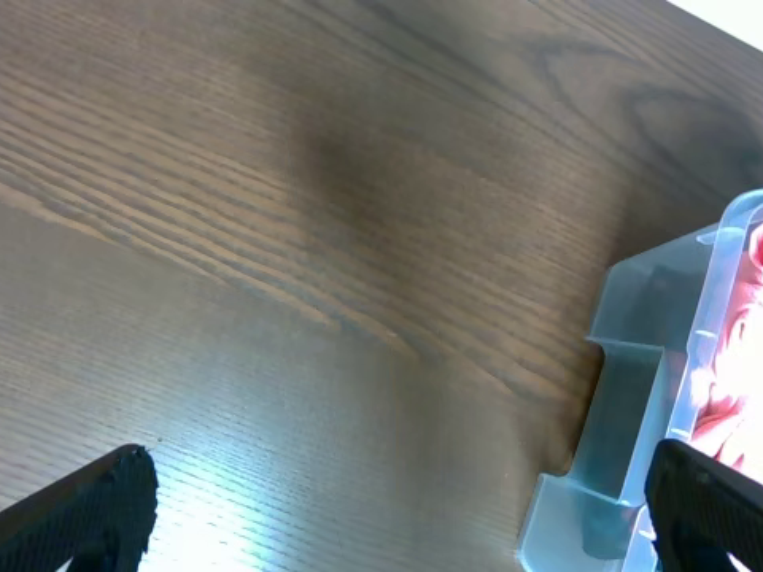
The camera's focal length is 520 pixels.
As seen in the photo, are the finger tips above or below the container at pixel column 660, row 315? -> below
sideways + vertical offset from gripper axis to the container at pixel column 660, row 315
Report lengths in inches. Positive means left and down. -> (-6.6, 3.2)
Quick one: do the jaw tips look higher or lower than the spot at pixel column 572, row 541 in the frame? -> higher
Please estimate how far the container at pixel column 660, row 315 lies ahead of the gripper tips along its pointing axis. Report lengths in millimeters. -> 206
